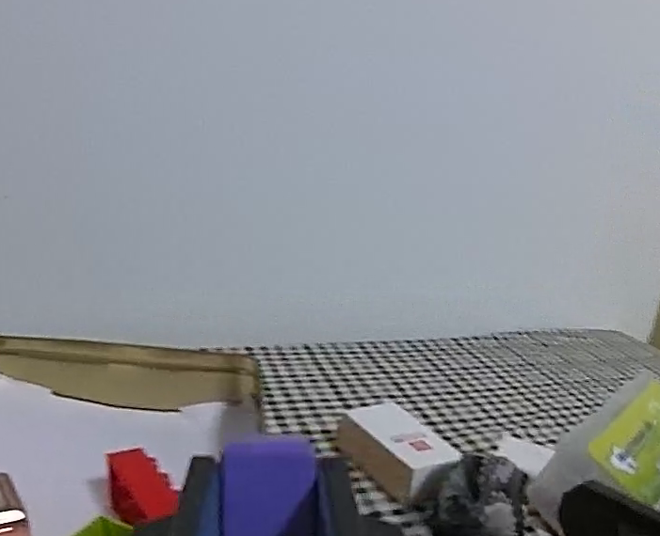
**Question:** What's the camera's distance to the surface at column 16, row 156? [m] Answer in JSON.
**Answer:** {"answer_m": 0.393}

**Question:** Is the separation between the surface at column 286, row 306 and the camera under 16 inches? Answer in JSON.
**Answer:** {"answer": false}

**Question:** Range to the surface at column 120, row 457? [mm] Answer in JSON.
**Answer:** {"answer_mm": 235}

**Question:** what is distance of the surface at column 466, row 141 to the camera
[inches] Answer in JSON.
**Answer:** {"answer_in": 20.9}

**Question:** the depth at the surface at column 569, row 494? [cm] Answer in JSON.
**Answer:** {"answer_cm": 15.2}

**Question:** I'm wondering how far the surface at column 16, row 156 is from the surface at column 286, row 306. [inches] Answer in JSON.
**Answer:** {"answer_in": 10.3}

